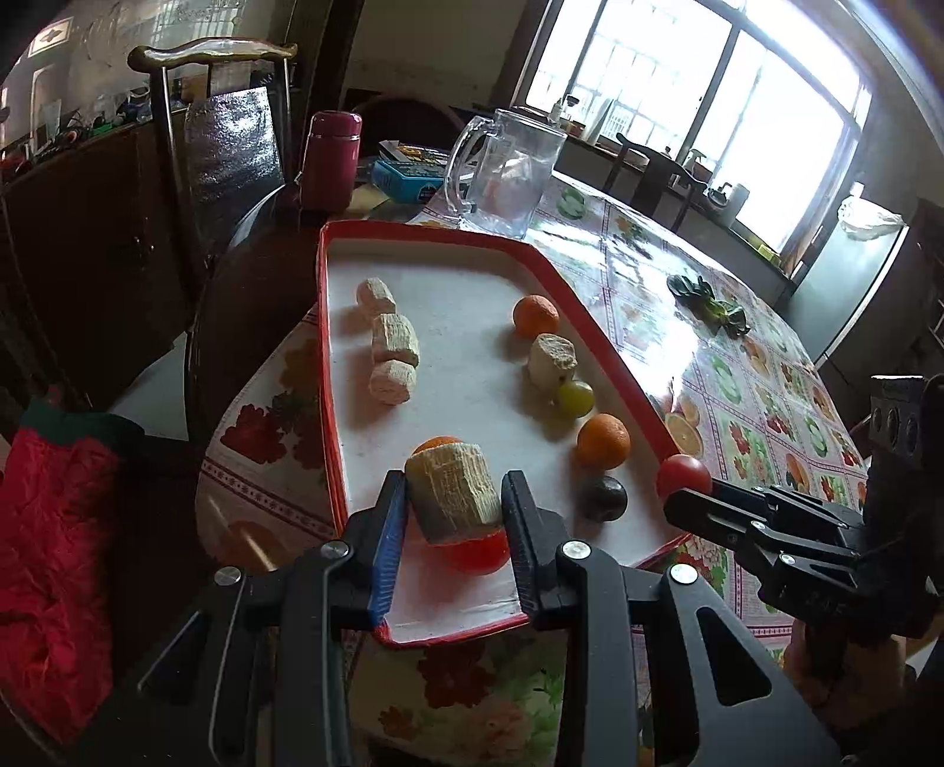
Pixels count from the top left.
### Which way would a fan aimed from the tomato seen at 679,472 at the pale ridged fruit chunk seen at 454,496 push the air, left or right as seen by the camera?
left

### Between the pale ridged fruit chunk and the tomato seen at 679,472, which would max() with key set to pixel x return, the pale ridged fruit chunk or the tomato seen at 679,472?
the tomato

